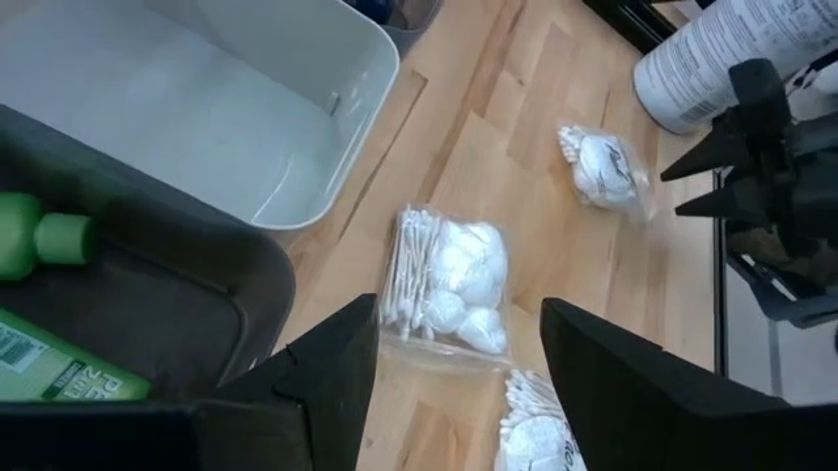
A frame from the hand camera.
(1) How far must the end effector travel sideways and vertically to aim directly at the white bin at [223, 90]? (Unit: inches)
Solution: Shift 5.3 in to the left and 2.1 in up.
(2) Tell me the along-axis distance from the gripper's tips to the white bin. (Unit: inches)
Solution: Close to 7.2 in.
